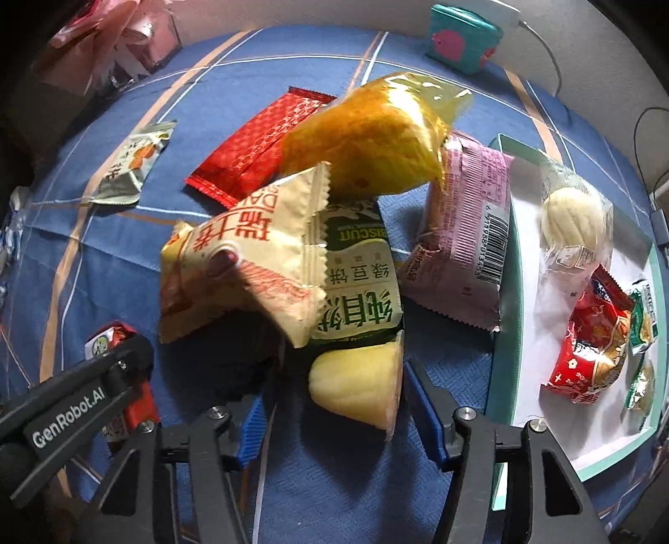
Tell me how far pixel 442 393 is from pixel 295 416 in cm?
6.9

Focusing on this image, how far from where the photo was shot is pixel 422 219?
11.6 cm

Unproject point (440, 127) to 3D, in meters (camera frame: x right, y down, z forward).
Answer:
(0.037, -0.061, 0.074)

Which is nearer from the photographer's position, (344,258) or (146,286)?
(344,258)

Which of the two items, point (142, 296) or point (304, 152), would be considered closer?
point (304, 152)

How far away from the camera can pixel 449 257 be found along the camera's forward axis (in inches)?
4.05

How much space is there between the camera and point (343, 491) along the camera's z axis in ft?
0.340

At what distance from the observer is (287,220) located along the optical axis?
0.081 metres

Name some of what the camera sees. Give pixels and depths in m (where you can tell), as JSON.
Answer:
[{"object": "pink motif", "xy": [459, 37]}, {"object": "amber-wrapped cake", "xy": [376, 138], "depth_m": 0.078}, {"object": "flat red checked packet", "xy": [259, 146], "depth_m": 0.142}, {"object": "pink packet", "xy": [463, 239], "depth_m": 0.101}, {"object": "green biscuit packet", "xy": [354, 288], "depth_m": 0.104}, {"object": "teal-rimmed white tray", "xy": [508, 268], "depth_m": 0.116}]

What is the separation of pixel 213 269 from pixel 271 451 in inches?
3.64

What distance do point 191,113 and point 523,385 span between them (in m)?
0.338

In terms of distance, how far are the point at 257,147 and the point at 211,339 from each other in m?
0.121

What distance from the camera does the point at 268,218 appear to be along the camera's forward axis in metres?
0.079

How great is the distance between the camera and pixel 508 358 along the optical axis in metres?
0.107

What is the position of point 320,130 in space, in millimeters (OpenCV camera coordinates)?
(-8, -69, 93)

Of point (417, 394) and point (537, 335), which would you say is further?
point (537, 335)

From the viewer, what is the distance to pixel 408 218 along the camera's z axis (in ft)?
0.460

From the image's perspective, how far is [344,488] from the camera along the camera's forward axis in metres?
0.104
